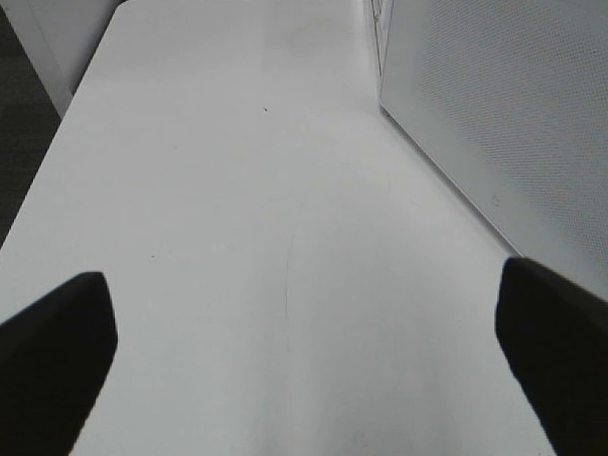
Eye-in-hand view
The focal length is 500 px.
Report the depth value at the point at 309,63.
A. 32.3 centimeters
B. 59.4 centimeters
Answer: B. 59.4 centimeters
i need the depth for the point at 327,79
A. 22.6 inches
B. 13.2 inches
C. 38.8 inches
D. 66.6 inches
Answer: A. 22.6 inches
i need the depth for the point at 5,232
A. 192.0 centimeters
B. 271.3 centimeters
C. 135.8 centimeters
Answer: C. 135.8 centimeters
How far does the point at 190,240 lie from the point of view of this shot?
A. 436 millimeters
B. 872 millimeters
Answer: A. 436 millimeters
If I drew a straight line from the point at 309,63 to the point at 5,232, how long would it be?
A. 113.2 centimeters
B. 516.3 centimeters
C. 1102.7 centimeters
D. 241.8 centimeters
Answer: A. 113.2 centimeters
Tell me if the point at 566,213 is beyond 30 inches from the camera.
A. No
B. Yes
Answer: A. No
